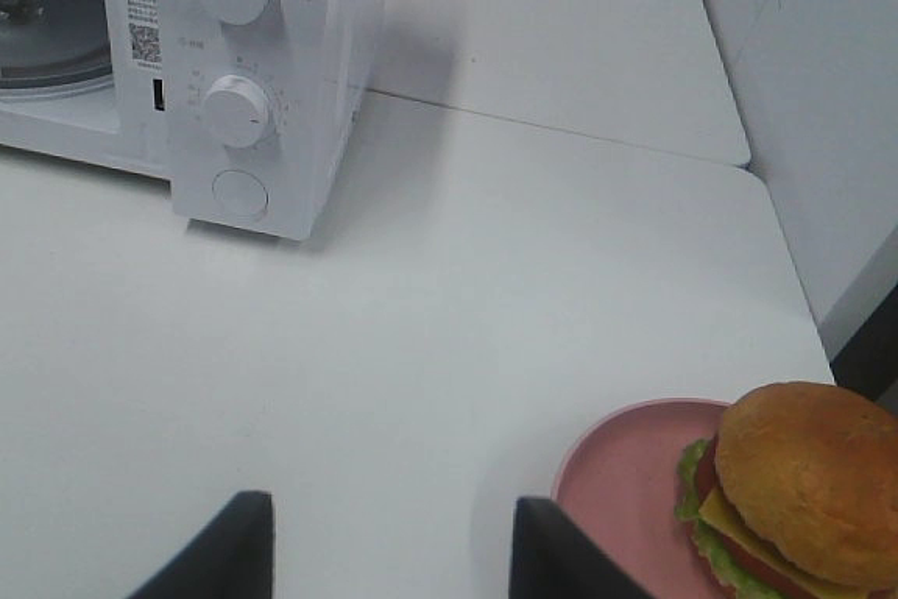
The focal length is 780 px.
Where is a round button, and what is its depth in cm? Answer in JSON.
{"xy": [237, 191], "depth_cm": 49.7}
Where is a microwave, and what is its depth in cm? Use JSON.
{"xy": [228, 100], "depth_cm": 43.2}
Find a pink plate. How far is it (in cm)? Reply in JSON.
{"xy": [615, 484], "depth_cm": 42.6}
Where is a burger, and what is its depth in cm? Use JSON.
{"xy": [789, 495], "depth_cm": 36.5}
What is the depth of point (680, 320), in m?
0.521
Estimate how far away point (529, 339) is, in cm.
49.7
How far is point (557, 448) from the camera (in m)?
0.441
